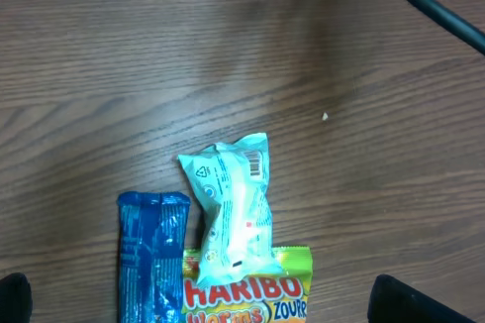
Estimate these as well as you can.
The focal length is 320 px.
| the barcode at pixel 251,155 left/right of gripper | right |
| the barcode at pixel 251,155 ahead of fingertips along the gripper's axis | 18.8 cm |
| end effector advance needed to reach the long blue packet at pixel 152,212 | 16.3 cm |
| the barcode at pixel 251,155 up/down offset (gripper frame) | down 3.2 cm |
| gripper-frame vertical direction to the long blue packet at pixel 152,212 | down |
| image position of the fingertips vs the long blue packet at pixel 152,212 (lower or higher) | lower |
